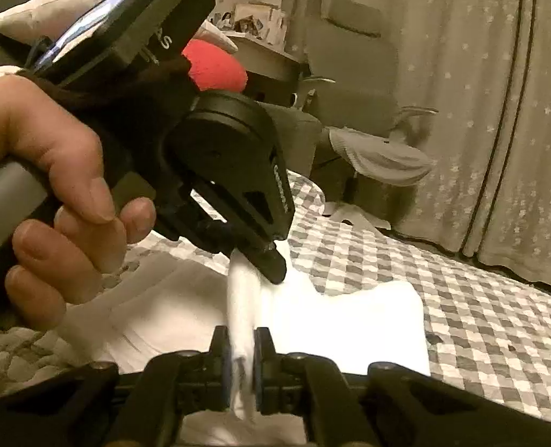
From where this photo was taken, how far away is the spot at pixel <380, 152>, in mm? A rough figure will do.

~1425 mm.

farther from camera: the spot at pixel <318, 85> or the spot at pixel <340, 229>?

The spot at pixel <318, 85>.

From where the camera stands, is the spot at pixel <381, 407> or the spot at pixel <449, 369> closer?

The spot at pixel <381, 407>.

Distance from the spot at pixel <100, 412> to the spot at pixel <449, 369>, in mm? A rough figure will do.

~272 mm.

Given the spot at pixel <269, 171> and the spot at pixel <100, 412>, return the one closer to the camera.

The spot at pixel <100, 412>.

